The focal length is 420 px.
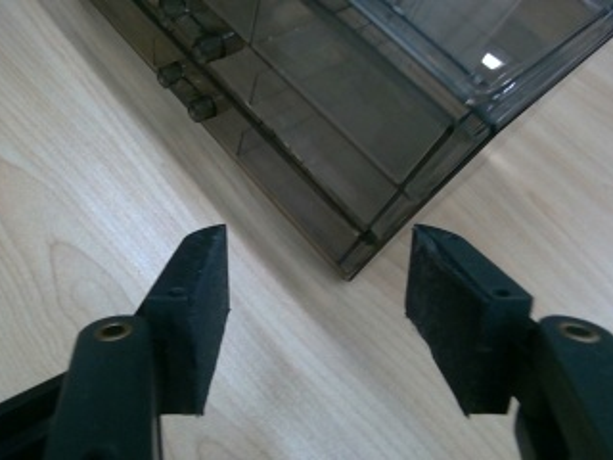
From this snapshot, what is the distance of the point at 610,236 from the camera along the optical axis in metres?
0.252

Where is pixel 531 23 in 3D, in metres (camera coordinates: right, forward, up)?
(0.104, 0.198, 0.096)

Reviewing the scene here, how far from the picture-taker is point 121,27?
221mm

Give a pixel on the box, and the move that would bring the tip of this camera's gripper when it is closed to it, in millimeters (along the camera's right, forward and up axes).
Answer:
(359,87), offset (13, 16, 50)

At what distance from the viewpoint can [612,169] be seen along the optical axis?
0.283 m

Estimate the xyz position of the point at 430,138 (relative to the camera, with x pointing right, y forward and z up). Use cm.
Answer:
(3.5, 11.9, 2.6)

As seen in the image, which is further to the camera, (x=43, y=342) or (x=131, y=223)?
(x=131, y=223)

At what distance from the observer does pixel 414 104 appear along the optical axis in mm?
118

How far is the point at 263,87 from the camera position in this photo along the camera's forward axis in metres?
0.161

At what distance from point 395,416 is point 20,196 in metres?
0.182

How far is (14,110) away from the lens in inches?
7.43

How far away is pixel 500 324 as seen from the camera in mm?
74

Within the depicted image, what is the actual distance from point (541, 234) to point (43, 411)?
248 mm

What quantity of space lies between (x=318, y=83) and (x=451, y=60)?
0.147 ft

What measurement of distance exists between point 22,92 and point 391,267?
19.8 cm

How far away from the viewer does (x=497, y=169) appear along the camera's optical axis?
25.5 cm

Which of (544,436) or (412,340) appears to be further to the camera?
(412,340)

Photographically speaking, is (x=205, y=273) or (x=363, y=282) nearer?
(x=205, y=273)
